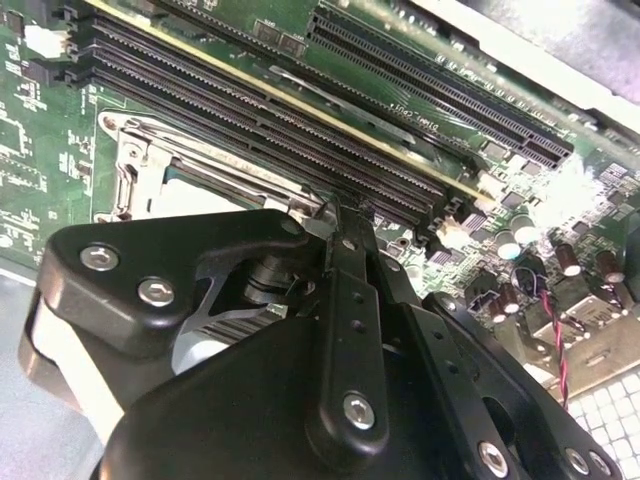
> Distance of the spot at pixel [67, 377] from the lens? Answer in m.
0.070 m.
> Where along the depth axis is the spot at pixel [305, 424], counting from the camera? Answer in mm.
63 mm.
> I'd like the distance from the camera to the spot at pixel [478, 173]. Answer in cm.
12.5 cm.
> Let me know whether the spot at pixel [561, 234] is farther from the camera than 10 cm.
Yes.
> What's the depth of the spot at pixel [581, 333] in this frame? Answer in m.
0.163 m.
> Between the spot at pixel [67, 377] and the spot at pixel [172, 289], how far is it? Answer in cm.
2.4 cm.
